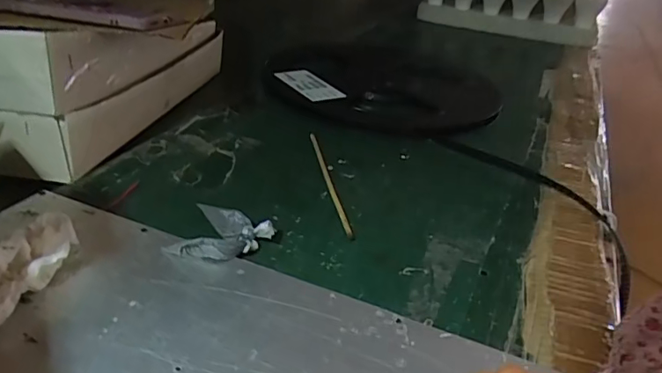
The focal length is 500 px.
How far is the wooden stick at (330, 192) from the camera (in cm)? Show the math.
Opposite edges: (310, 133), (351, 239)
Real size ≈ 10.6 cm
Size in pixels = √((351 − 310)² + (239 − 133)²) = 114 px
Distance = focal length × real size / size in pixels = 500 × 10.6 / 114 = 46.5 cm
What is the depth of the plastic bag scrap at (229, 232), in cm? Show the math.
Opposite edges: (162, 249), (275, 230)
Real size ≈ 8.4 cm
Size in pixels = √((275 − 162)² + (249 − 230)²) = 115 px
Distance = focal length × real size / size in pixels = 500 × 8.4 / 115 = 36.5 cm
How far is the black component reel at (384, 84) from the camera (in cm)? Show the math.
Opposite edges: (266, 68), (500, 111)
Real size ≈ 33.6 cm
Size in pixels = √((500 − 266)² + (111 − 68)²) = 238 px
Distance = focal length × real size / size in pixels = 500 × 33.6 / 238 = 70.6 cm
